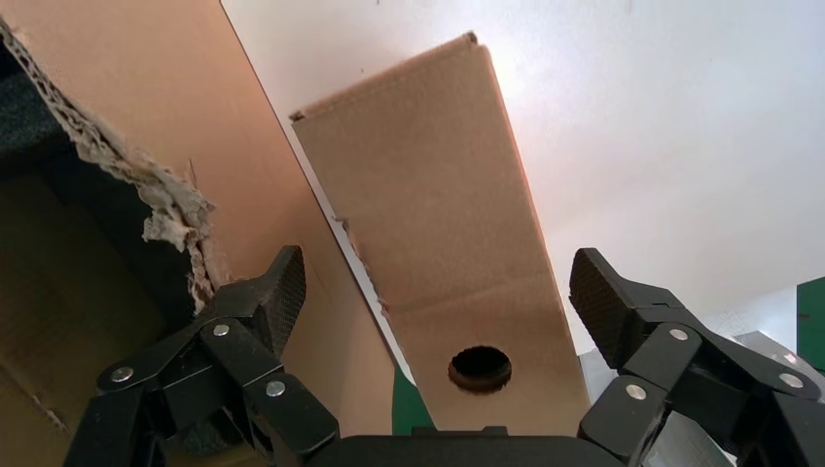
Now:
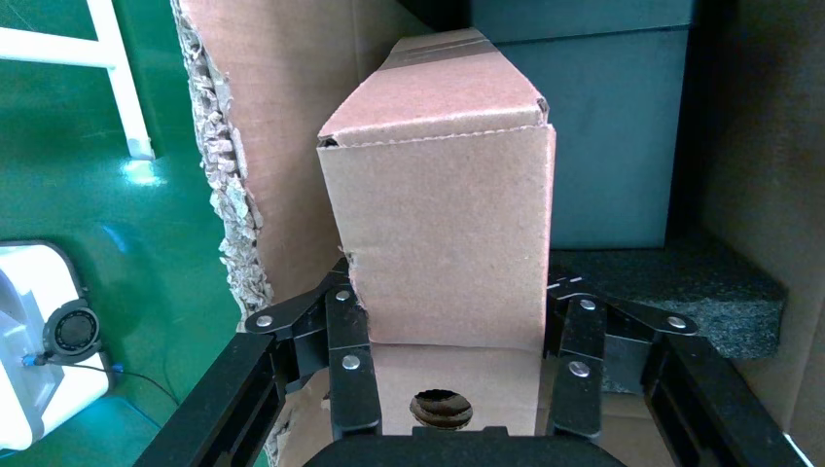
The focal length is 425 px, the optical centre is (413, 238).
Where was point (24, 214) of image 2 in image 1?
out of view
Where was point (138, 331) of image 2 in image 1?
out of view
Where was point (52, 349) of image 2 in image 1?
out of view
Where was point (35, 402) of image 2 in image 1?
out of view
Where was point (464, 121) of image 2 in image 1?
moved
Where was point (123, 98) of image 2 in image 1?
out of view
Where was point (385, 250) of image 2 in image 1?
moved
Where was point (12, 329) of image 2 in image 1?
out of view
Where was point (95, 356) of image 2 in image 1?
out of view
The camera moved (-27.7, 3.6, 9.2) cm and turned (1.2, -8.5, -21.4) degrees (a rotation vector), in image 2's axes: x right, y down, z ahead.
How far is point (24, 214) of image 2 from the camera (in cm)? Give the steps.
In image 1: out of view, so can't triangulate
Estimated depth ≈ 138.9 cm
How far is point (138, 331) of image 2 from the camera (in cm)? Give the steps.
In image 1: out of view, so can't triangulate
Estimated depth ≈ 148.7 cm
